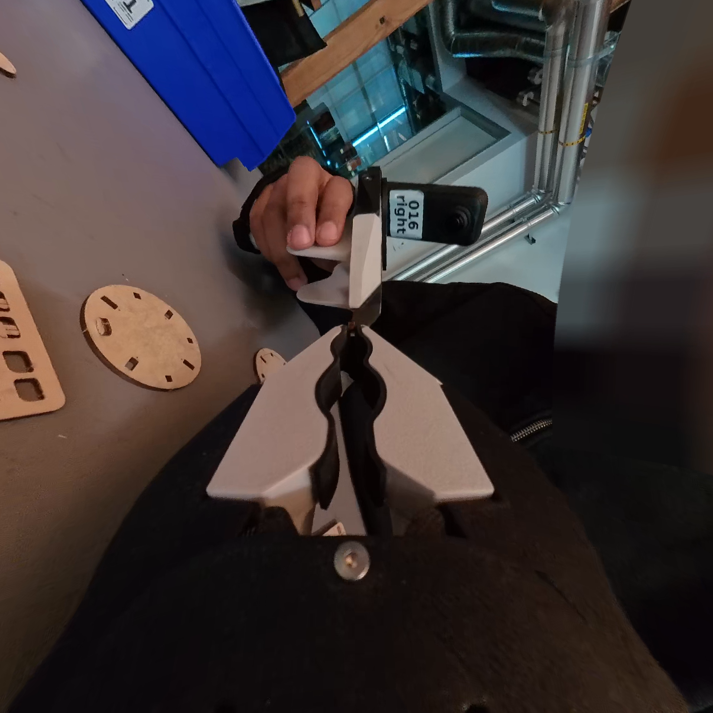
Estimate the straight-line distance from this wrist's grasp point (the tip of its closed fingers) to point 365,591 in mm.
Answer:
118

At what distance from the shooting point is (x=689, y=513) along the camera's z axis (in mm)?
220

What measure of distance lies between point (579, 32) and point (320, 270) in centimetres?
278.7

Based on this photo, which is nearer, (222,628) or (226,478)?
(222,628)

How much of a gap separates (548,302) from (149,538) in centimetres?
41.4

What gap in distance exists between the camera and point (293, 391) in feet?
0.302

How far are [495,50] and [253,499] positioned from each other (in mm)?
3961

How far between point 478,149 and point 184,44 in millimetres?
3640

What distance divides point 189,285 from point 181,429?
0.097 metres

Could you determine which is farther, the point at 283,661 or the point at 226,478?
the point at 226,478

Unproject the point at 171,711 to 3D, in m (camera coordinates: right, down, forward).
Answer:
(-0.022, 0.043, 0.036)

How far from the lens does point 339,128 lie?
196.22 inches

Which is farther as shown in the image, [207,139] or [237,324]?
[207,139]

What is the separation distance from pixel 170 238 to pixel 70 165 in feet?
0.171

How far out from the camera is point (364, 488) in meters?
0.264

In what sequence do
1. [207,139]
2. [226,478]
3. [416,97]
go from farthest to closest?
[416,97], [207,139], [226,478]

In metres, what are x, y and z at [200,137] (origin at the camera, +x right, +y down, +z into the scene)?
(-0.161, -0.226, 0.309)

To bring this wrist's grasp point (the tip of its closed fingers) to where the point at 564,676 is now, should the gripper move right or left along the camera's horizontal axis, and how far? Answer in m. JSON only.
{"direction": "right", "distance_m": 0.027}

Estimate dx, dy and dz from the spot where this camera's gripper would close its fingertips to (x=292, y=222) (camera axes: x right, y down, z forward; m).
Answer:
(-0.039, -0.066, 0.026)

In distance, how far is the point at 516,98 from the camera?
2.841m

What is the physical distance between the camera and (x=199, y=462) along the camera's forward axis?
2.78 inches

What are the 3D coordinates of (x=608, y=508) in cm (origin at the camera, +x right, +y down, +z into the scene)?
(19.8, 11.9, 23.5)

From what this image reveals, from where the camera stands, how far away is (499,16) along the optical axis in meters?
2.440

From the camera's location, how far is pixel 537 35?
230.1cm

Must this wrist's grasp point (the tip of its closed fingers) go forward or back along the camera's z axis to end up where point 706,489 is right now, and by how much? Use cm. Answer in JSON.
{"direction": "forward", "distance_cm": 7.1}

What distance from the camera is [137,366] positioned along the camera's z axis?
0.123 metres

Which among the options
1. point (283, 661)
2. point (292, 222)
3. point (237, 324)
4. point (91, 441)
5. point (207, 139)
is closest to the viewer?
point (283, 661)
